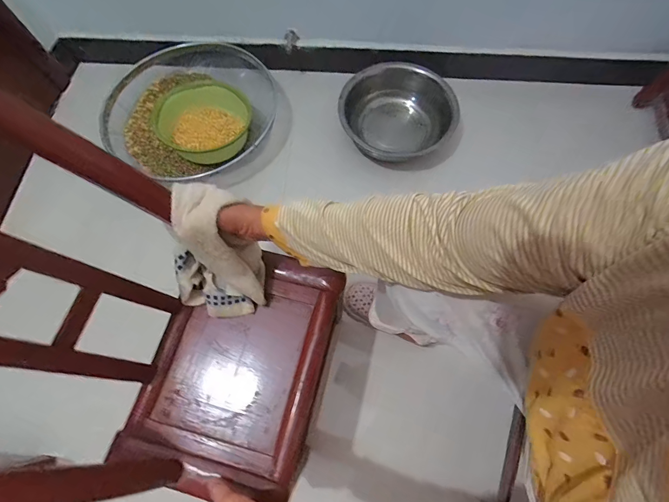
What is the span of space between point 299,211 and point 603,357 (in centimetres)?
32.2

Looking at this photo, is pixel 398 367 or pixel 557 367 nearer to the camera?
pixel 557 367

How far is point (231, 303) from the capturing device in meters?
0.554

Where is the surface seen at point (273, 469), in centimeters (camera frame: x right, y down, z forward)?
(-8.7, 31.0, 48.3)

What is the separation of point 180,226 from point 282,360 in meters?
0.264

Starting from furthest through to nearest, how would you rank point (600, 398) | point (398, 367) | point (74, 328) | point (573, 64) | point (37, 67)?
1. point (573, 64)
2. point (37, 67)
3. point (398, 367)
4. point (74, 328)
5. point (600, 398)

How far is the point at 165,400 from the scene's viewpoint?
52.6 centimetres

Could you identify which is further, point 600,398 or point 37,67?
point 37,67

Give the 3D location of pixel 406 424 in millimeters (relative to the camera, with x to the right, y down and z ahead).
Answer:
(164, 395, 777)

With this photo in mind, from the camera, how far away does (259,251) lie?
0.580m

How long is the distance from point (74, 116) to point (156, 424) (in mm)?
1221

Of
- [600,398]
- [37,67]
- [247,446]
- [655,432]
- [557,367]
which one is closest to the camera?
[655,432]

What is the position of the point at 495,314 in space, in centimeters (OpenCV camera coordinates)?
(19.7, 7.8, 41.8)

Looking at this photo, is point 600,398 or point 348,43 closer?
point 600,398

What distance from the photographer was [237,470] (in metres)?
0.486

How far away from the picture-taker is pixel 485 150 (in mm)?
1305

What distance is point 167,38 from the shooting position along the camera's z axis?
1122mm

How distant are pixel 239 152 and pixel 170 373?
67.8 cm

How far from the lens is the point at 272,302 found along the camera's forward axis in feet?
1.892

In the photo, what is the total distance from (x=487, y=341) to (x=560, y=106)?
1.101 m

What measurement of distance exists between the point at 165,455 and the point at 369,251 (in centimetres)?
42.2

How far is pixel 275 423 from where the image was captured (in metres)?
0.515

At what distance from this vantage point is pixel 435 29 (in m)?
0.899
